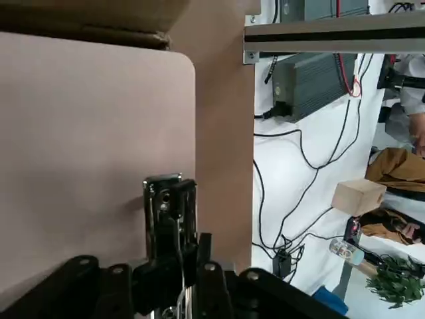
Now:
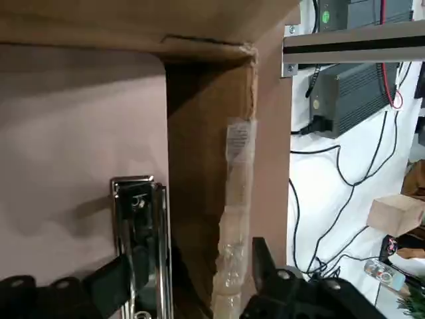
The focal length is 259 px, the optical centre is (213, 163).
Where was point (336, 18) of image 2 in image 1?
[296, 10]
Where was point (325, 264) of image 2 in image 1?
[291, 241]
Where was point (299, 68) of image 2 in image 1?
[261, 56]
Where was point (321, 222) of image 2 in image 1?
[286, 202]
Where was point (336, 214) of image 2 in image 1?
[300, 195]
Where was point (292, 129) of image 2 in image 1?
[255, 113]
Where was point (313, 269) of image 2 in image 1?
[279, 245]
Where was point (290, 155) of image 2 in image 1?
[254, 137]
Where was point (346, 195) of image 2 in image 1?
[310, 178]
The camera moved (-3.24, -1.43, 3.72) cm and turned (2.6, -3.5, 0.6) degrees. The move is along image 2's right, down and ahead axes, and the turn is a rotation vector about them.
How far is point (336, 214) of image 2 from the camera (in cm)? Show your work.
In image 1: (300, 195)
Lens distortion: small
With the camera's turn undone = (300, 195) rotated by (-2.6, 3.5, -0.6) degrees = (319, 207)
Shift in x = 319 − 336 = -17 px
Pixels from centre = 319 − 213 = 106 px
Depth = (focal length × move right − pixels from centre × move ahead) / shift = (259 × (-3.24) − 106 × 3.72) / (-17) = (-839.16 − 394.32) / (-17) = -1233.48 / (-17) = 72.6 cm
